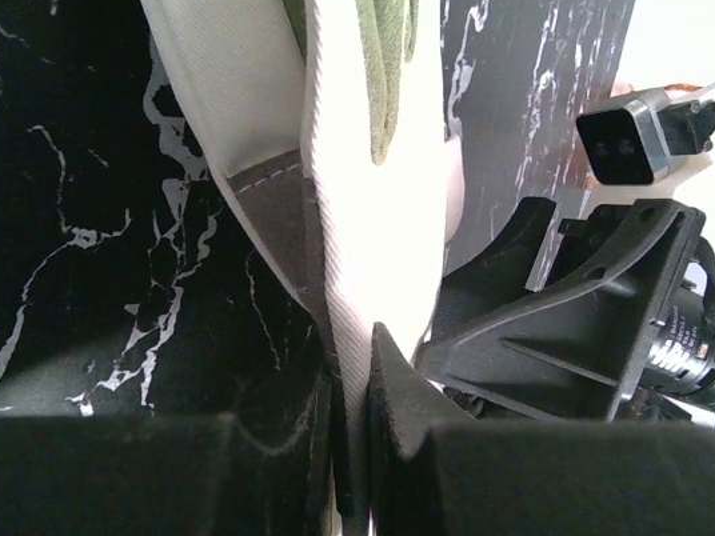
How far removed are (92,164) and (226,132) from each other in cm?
3.3

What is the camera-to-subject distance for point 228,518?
0.034 metres

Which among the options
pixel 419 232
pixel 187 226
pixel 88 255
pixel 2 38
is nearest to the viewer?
pixel 2 38

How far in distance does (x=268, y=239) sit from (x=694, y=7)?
0.656 metres

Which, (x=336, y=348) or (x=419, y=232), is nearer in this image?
(x=336, y=348)

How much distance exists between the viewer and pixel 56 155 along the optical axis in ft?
0.374

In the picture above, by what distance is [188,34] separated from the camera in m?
0.108

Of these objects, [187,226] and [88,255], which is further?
[187,226]

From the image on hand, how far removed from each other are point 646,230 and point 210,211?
169 mm

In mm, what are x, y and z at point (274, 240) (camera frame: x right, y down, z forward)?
(-20, -7, 128)

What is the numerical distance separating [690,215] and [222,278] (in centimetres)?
18.2

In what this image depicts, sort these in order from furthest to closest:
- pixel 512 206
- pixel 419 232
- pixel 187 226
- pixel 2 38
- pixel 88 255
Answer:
pixel 512 206 > pixel 419 232 > pixel 187 226 > pixel 88 255 > pixel 2 38

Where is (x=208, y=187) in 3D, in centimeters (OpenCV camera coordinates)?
(-4.3, -2.4, 15.2)

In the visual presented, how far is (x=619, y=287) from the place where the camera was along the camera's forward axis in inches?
8.46

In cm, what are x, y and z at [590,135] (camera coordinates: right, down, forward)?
(12.1, -6.9, 26.9)

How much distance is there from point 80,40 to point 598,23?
0.460 meters

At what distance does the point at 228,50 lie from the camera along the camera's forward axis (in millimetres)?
112

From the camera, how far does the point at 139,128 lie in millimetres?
128

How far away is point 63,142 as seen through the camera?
0.374 ft

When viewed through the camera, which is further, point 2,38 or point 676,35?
point 676,35

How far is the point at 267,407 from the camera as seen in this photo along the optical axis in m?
0.084

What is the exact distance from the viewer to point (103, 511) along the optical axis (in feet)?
0.100
